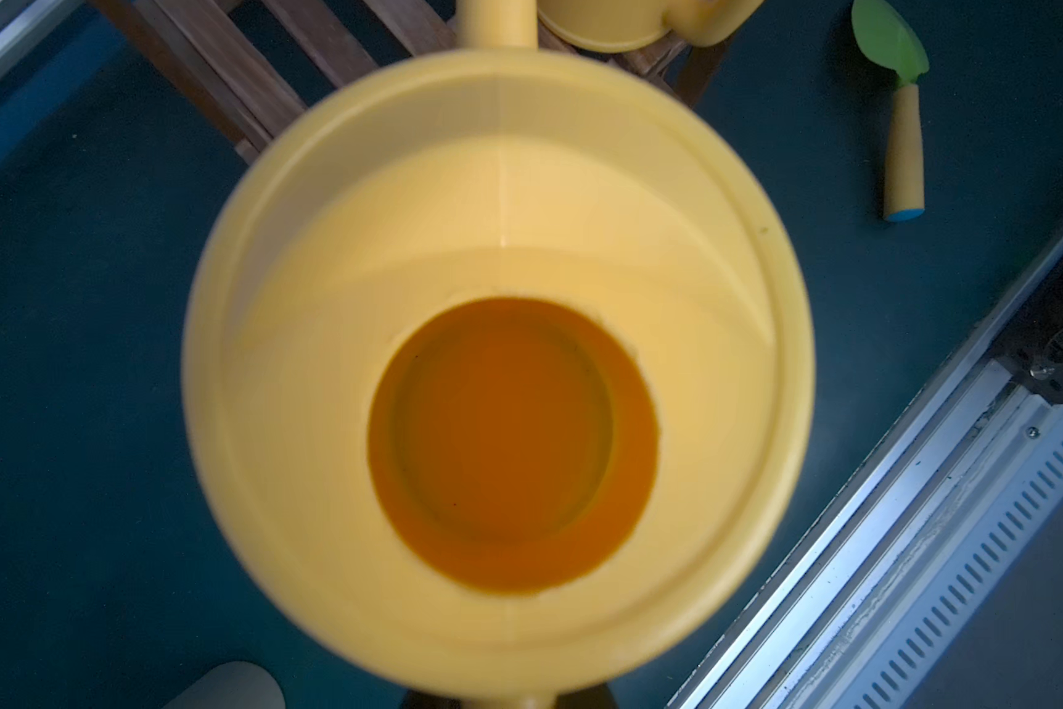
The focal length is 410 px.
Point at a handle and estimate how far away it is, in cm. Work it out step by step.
Location: (904, 144)
Edges: (904, 85), (904, 220)
Size in the image = 220 - 85 = 135 px
Actual size ≈ 11.2 cm
Depth = focal length * actual size / size in the image = 410 * 11.2 / 135 = 34.0 cm
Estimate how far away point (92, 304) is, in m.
0.35
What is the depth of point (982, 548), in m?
0.34
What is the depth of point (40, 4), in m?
0.30
